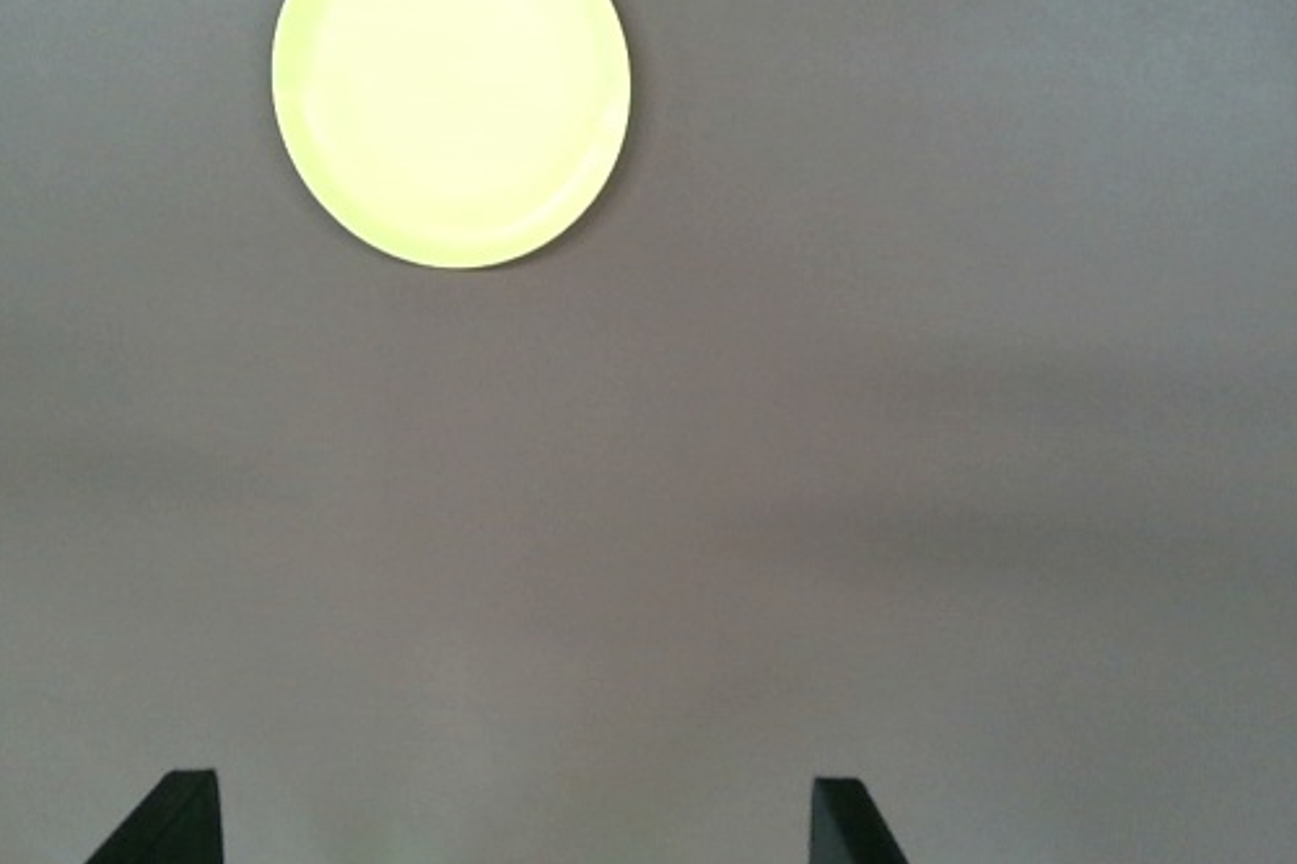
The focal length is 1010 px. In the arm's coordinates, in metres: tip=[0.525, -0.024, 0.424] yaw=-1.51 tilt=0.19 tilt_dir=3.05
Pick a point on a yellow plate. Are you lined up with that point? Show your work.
Yellow plate: pixel (450, 45)
Spot straight below the gripper: (587, 318)
Gap right in the image ≈ -0.070 m
Gap up in the image ≈ 0.146 m
Image right, in the arm's axes = (cos(yaw), sin(yaw)) = (cos(-1.51), sin(-1.51)) = (0.061, -0.998)
Image up, in the arm's axes = (-sin(yaw), cos(yaw)) = (0.998, 0.061)
Move = gap right * image right + gap up * image up = -0.070 * (0.061, -0.998) + 0.146 * (0.998, 0.061) = (0.141, 0.079) m
New position = tip + move = (0.525, -0.024) + (0.141, 0.079) = (0.666, 0.055) m
Length of the move = sqrt(0.141^2 + 0.079^2) = 0.162 m
Lined up (within 0.02 m)? 0.162 >= 0.02, so no
